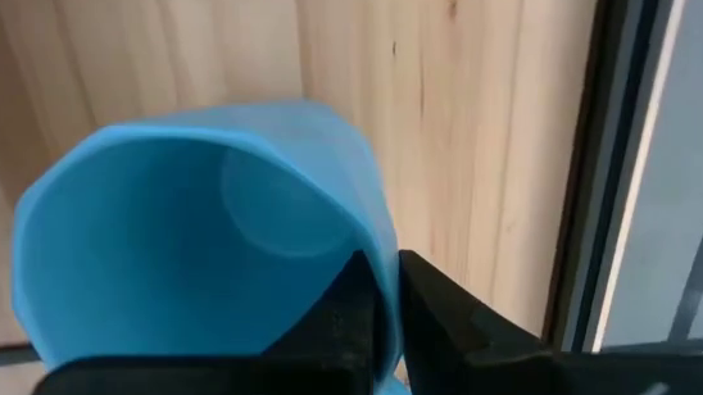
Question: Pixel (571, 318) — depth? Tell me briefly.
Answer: 23.6 cm.

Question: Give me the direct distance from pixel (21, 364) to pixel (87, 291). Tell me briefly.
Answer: They're about 17.9 cm apart.

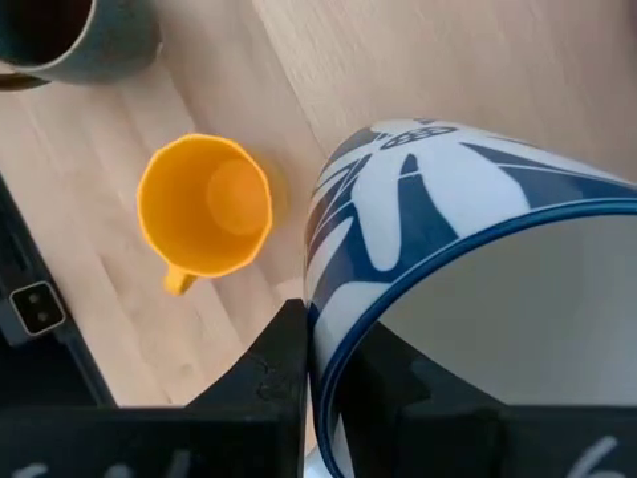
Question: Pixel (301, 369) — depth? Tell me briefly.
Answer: 7.1 cm.

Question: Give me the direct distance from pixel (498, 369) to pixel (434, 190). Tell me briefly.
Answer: They're about 7.0 cm apart.

